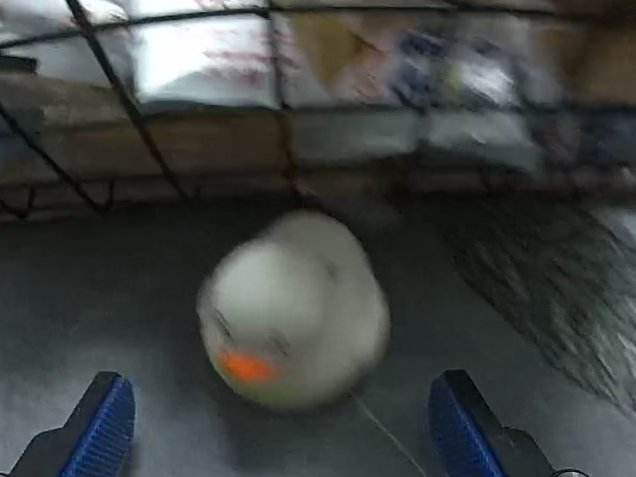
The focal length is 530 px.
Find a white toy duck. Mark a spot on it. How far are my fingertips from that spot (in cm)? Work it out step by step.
Where the fingertips would meet: pixel (279, 384), depth ≈ 12.9 cm
White toy duck: pixel (295, 312), depth ≈ 10.7 cm
Ahead = object depth − fingertip depth = 10.7 − 12.9 = -2.2 cm
Right of the fingertips ≈ 0.3 cm
Down from the fingertips ≈ -2.2 cm
Distance = √(ahead² + right² + down²) = √((-2.2)² + 0.3² + (-2.2)²) = 3.1 cm
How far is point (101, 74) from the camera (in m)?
0.109
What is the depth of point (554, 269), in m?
0.148
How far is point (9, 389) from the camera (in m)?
0.137
